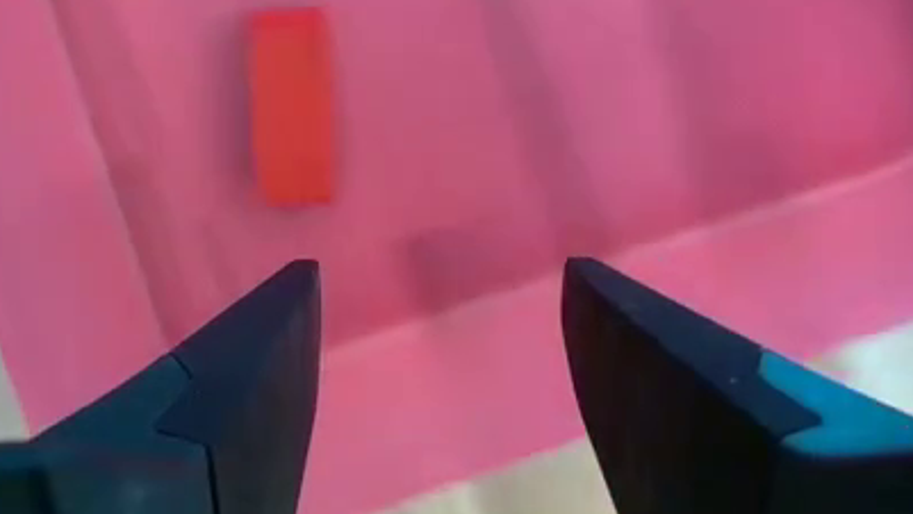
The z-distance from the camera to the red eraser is 7.4 in.
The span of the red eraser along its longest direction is 2.0 in.
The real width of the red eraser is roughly 0.8 in.
